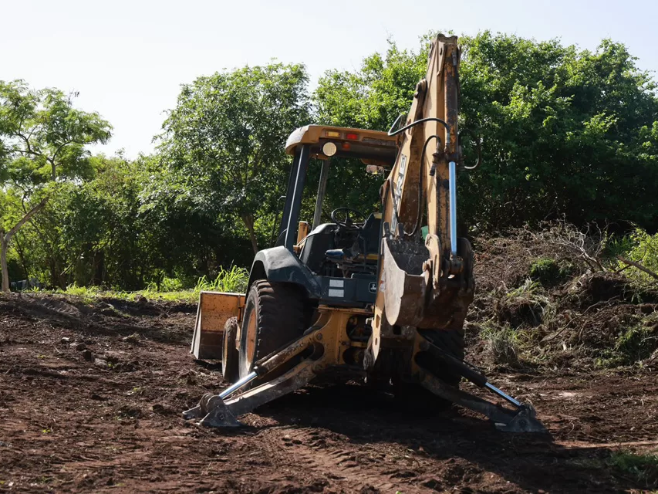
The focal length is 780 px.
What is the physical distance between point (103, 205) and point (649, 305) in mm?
22859

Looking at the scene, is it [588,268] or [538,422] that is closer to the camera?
[538,422]

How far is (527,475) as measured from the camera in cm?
476

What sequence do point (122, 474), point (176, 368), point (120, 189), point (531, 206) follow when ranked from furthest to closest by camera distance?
1. point (120, 189)
2. point (531, 206)
3. point (176, 368)
4. point (122, 474)

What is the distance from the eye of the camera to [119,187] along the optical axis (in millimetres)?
30745

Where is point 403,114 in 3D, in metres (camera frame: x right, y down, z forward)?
(0.61, -1.09, 6.46)

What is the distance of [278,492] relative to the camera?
428cm

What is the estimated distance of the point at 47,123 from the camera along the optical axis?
23136mm

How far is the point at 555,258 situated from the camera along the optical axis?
1188 centimetres

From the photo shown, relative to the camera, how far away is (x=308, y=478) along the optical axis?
4.58 metres

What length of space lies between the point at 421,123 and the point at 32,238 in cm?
2958

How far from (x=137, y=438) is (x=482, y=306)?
7.61 m

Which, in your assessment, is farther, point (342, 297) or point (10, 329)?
point (10, 329)

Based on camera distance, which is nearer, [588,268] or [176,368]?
[176,368]

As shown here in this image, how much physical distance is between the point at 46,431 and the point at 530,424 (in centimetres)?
355

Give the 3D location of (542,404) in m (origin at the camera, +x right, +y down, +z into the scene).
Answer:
(2.03, 1.49, 7.43)

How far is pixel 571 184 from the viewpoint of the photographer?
16.4 metres

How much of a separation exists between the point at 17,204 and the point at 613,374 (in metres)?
26.6

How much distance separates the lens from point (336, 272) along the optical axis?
7129 millimetres

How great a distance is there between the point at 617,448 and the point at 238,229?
72.1 ft

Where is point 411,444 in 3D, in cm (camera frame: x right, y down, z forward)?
(58, 138, 546)

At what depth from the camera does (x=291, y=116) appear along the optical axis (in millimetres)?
21845

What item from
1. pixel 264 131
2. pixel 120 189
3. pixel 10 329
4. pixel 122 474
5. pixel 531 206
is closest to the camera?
pixel 122 474
